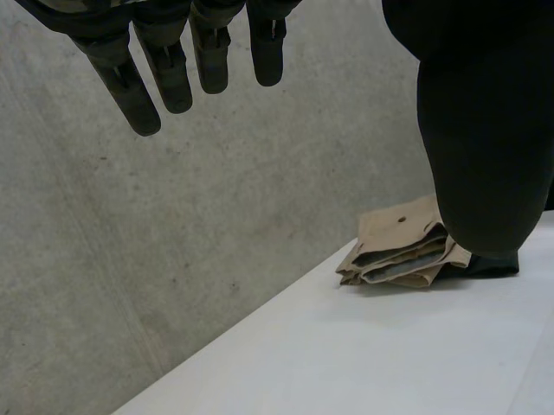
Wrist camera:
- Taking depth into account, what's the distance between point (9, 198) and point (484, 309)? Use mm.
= 730
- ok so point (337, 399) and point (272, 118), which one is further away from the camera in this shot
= point (272, 118)
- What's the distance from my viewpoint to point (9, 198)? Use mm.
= 549
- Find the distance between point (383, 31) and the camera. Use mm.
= 1245
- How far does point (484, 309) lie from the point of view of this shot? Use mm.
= 439
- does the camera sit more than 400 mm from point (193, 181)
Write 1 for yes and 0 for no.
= 1
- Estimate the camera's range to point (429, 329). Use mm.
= 444
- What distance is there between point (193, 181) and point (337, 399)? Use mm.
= 512
